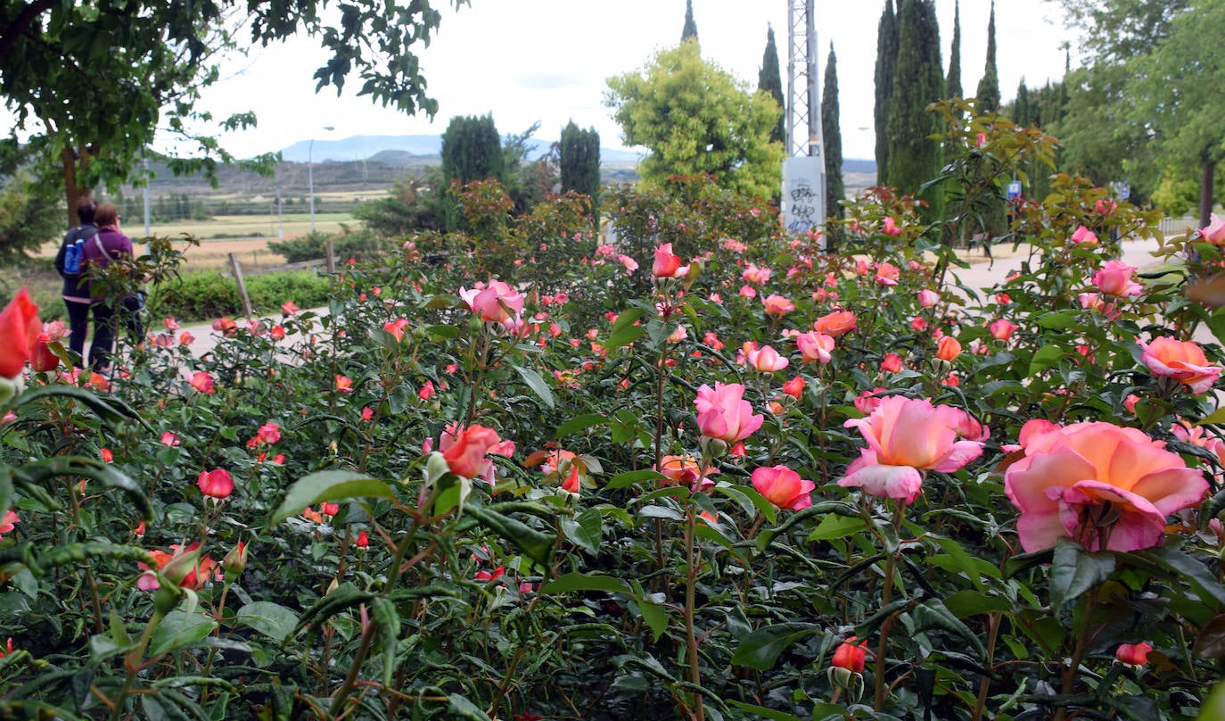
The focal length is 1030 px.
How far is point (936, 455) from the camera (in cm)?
57.0
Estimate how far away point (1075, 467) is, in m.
0.553
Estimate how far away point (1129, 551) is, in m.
0.555
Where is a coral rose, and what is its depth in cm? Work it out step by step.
Location: (1097, 485)
Edge pixels: (1003, 484), (1207, 491)
Size in pixels = sqrt((1207 - 1003)**2 + (491 - 484)**2) = 204 px
Real size ~ 11.0 cm
Depth = focal length * real size / size in pixels = 1030 * 11.0 / 204 = 55.5 cm
